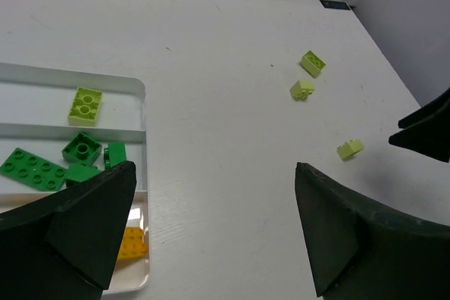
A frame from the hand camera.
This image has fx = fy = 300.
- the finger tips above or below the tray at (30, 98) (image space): Below
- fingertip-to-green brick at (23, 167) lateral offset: Left 21.9 cm
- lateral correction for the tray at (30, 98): Left
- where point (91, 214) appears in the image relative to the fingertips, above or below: Below
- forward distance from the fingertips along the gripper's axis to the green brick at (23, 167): 9.7 cm
